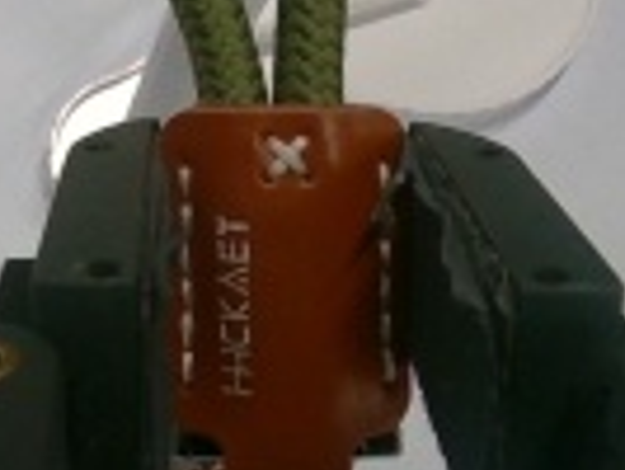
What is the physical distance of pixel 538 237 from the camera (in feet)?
0.287

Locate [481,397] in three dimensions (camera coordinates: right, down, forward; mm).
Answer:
(13, 13, 84)

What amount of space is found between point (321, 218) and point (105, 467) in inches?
1.32

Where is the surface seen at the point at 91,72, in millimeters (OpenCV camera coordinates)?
(-72, -53, 327)

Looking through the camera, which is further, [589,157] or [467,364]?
[589,157]

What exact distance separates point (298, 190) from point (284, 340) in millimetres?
15

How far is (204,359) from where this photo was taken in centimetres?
10.0

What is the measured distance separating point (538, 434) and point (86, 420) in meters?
0.035

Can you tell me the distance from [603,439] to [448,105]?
28.2 cm

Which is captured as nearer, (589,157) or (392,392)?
(392,392)

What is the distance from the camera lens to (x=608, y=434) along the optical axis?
3.14 inches

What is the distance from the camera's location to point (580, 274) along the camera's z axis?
82 mm

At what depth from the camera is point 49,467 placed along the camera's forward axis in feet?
0.209

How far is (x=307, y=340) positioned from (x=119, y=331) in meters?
0.028

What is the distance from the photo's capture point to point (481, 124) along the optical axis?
37.5 cm

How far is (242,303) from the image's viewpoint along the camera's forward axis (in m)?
0.100

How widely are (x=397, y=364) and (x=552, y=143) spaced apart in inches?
11.50

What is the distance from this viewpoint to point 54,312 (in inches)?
2.99

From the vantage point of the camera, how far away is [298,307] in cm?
10.0

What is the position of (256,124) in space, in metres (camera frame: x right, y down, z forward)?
(-0.006, -0.011, 0.098)

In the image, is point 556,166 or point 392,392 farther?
point 556,166
